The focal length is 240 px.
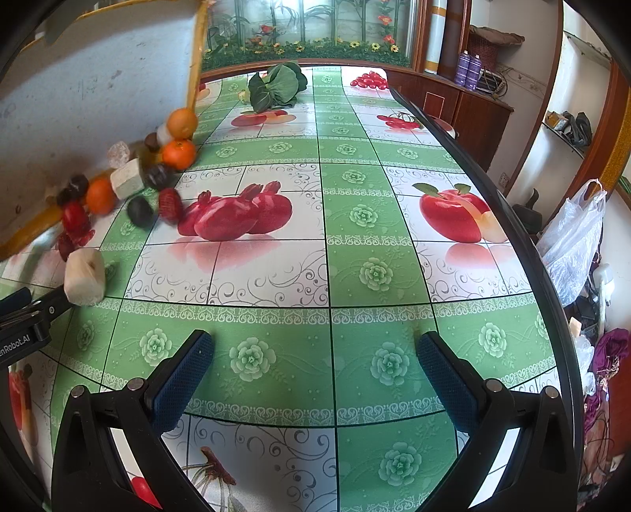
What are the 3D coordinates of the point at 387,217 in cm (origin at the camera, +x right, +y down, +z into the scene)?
(5.2, -3.3, 16.5)

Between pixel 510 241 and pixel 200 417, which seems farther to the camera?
pixel 510 241

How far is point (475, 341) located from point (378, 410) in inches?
2.66

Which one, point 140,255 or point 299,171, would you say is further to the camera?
point 299,171

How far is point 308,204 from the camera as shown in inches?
6.74

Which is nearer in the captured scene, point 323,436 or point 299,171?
point 323,436

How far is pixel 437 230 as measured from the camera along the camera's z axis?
158mm

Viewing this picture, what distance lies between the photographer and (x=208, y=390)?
0.095 meters

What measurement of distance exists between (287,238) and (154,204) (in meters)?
0.132

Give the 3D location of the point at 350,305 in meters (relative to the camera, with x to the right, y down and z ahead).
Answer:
(0.019, 0.022, 0.125)

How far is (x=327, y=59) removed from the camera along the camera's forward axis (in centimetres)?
86.7

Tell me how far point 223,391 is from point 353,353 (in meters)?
0.065

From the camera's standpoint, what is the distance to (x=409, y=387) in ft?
0.316

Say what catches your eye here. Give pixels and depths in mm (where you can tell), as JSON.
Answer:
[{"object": "leafy green cabbage", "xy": [278, 84], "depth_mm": 284}, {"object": "white plastic bag", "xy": [571, 240]}]

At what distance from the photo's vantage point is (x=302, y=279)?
0.134 meters

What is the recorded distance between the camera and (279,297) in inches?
5.01

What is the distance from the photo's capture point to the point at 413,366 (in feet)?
0.337

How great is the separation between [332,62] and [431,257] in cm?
117.8
